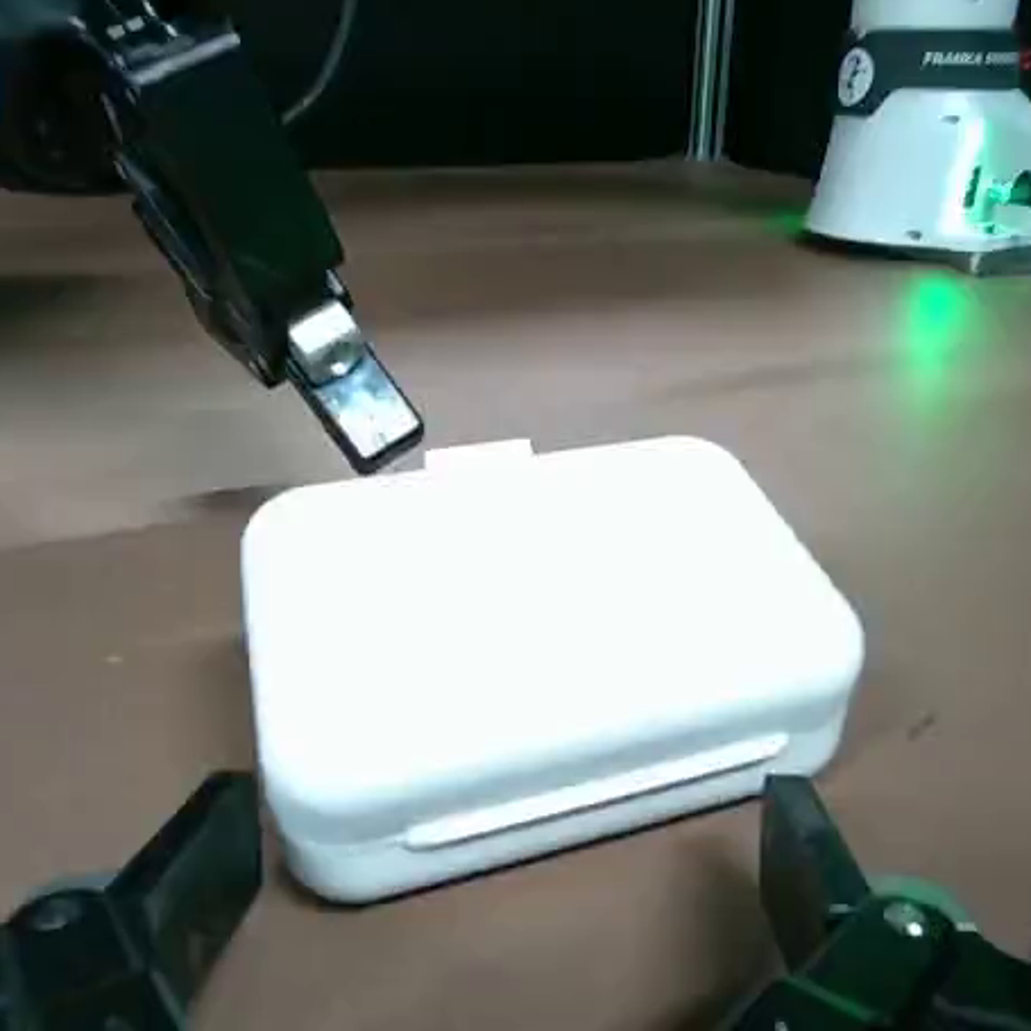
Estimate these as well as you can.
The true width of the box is 10.4 centimetres.
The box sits 15.1 centimetres from the camera.
